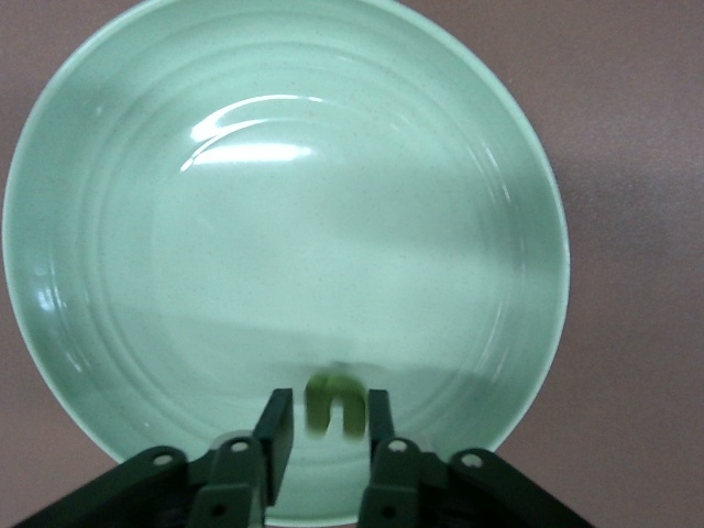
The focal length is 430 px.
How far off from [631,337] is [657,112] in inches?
3.43

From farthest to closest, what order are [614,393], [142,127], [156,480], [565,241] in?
[614,393]
[142,127]
[565,241]
[156,480]

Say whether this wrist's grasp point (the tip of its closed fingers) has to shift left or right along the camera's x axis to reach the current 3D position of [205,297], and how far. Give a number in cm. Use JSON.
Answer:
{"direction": "left", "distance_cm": 5.2}

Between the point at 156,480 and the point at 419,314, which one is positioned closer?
the point at 156,480

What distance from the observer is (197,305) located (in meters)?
0.178

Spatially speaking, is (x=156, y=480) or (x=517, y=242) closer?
(x=156, y=480)

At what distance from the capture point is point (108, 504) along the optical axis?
3.65 inches

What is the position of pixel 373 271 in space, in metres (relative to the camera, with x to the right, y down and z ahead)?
(0.007, 0.001, 0.169)

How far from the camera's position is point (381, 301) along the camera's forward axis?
17.2 centimetres

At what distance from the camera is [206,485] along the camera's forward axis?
0.095m

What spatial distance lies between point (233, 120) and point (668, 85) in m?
0.156

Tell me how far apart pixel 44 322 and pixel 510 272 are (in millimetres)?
178

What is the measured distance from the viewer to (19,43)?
160mm

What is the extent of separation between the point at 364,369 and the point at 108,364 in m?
0.107

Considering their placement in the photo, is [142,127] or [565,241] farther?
[142,127]

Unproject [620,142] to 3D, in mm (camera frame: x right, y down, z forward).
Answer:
(97, -46, 155)

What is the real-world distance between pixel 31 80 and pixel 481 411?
216mm

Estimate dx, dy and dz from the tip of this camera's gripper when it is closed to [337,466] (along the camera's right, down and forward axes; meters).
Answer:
(0.002, 0.024, 0.020)

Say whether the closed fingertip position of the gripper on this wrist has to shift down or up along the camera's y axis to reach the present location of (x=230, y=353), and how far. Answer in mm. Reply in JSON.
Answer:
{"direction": "up", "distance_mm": 26}

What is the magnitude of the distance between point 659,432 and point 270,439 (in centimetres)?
16.9

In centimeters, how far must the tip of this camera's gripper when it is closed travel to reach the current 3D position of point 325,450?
2.8

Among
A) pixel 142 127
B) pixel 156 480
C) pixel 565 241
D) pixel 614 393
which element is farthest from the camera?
pixel 614 393

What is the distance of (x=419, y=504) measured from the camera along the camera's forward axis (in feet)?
0.294

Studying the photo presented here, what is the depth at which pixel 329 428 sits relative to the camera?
0.608 ft

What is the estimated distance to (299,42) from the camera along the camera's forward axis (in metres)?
0.143

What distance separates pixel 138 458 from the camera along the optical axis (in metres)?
0.111

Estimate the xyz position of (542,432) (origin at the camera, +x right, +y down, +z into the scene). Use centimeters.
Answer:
(8.3, 7.3, 18.8)
